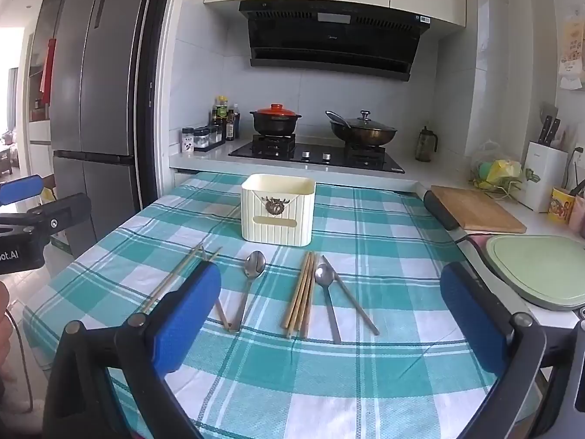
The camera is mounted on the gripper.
**Question:** If the checked cloth at (412,384) gets towed away from the middle of the image, which side goes first, right or left?
**Answer:** Right.

**Question:** Does moving the wooden board at (472,209) to the image centre require decreasing its x-coordinate?
**Answer:** Yes.

**Question:** Were the photo reflected across its vertical midline, where would the wooden board at (472,209) end up, left or right?
**Answer:** Left.

